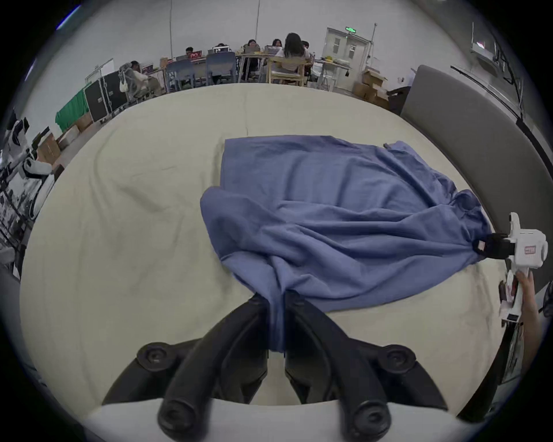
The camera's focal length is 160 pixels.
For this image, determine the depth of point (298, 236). 0.167 metres
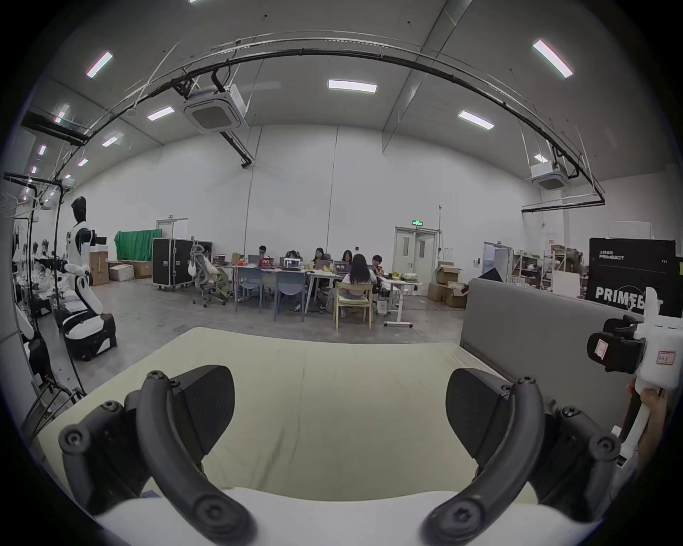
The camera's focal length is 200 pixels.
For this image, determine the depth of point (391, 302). 4.237 metres
